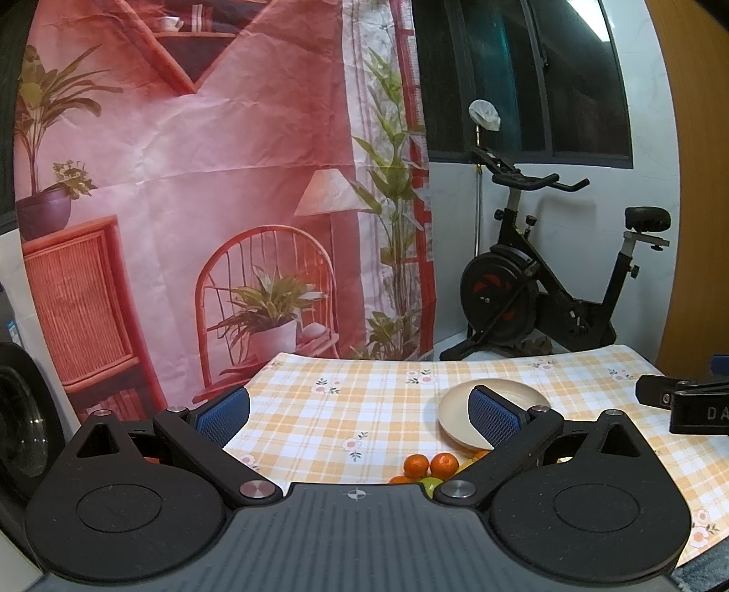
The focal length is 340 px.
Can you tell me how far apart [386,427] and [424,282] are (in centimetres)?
81.0

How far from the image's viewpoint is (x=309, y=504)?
0.183 ft

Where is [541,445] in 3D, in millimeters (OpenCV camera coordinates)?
(47, 35, 73)

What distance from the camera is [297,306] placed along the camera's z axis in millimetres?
883

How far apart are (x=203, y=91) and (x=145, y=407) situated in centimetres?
70.0

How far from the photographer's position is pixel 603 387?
1.741 ft

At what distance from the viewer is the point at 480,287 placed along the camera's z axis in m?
1.64

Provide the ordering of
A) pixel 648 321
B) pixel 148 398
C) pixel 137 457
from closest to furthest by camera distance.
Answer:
1. pixel 137 457
2. pixel 148 398
3. pixel 648 321

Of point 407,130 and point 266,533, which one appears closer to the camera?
point 266,533

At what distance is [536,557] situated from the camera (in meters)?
0.04

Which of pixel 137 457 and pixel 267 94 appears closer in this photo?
pixel 137 457

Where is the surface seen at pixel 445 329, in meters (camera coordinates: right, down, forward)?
(0.501, 0.122, 1.889)

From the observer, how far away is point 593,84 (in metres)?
1.10

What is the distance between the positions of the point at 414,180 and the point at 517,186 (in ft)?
1.39

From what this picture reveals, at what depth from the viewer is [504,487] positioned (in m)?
0.06

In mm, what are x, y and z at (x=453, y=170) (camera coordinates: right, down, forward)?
(522, -748, 1684)

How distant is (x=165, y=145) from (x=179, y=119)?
0.07 meters

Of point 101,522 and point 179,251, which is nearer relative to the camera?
point 101,522

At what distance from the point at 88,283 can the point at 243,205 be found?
384 millimetres

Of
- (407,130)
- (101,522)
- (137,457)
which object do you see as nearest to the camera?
(101,522)

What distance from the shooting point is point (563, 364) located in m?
0.64

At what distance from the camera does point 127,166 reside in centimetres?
50.8

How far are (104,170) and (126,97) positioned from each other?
0.16 m
